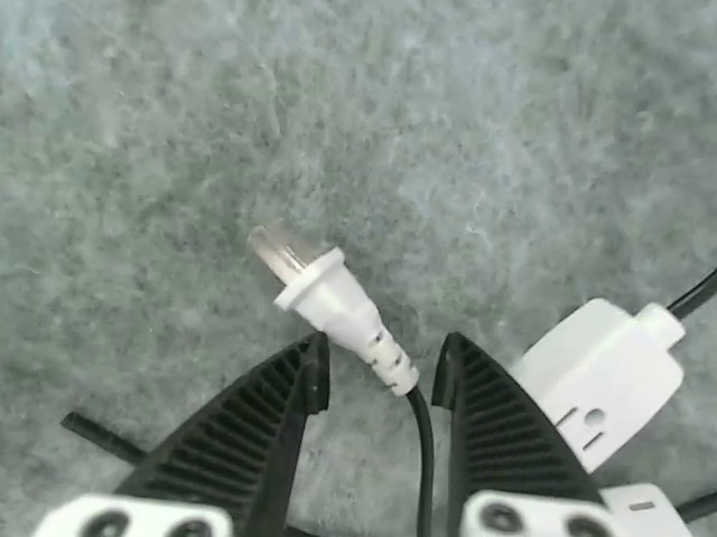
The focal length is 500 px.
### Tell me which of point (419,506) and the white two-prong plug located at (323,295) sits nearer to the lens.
the white two-prong plug located at (323,295)

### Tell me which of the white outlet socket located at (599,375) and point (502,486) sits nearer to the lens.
point (502,486)

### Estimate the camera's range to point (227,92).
12.9 centimeters

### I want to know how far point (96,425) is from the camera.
14.3 centimeters

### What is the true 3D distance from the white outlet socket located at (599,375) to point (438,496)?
6.4 centimeters

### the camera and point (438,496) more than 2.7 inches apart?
yes

